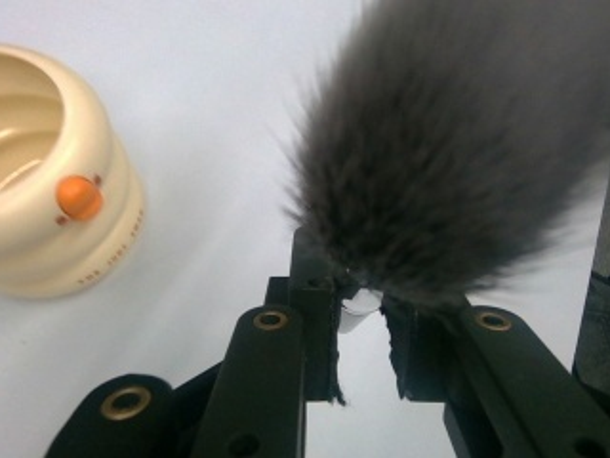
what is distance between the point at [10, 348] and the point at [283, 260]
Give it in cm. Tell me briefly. Going straight from the point at [10, 348] to the point at [283, 260] covers 15.9 cm.
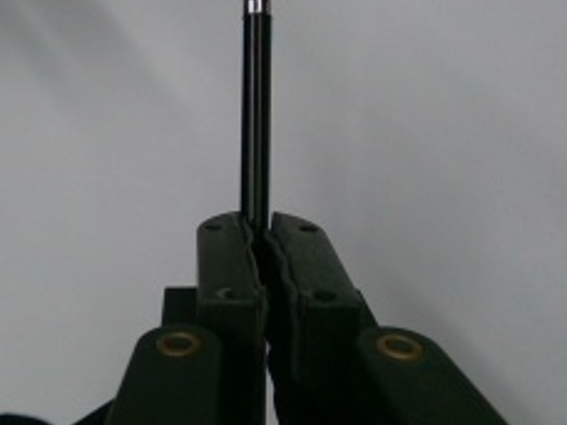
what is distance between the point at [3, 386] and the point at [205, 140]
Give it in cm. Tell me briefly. Going straight from the point at [3, 386] to the point at [205, 140] covers 10.9 cm.
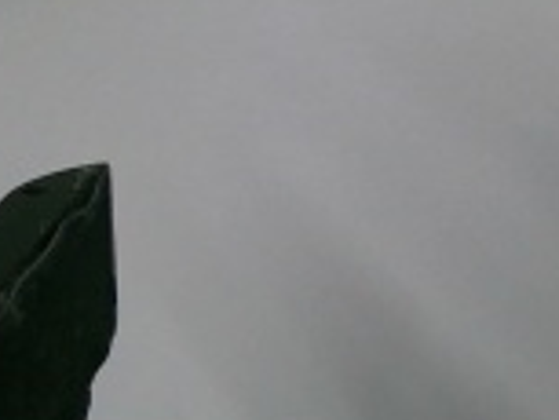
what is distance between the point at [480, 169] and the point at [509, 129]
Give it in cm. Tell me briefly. Going straight from the point at [480, 169] to the point at [509, 129] covers 1.3 cm.
